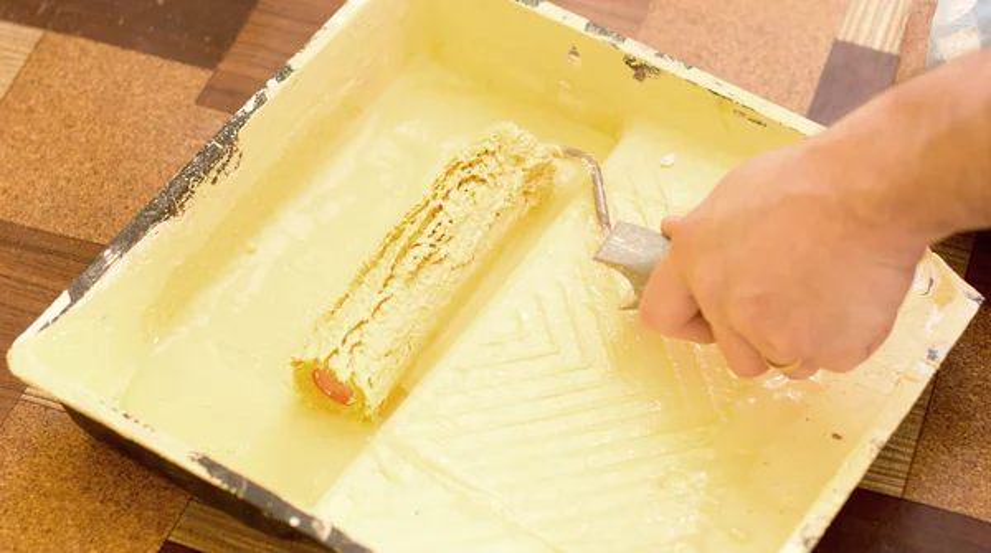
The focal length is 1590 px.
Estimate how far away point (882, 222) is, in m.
0.668
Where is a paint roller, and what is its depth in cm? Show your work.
Pixel: (445, 266)
Endpoints: (299, 382), (590, 157)
Apparent size = sqrt((590 - 299)^2 + (382 - 157)^2) = 368 px
True size: about 20.0 cm
Depth = focal length * true size / apparent size = 1590 * 20.0 / 368 = 86.4 cm
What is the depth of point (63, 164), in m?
0.983
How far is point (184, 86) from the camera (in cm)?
102.8
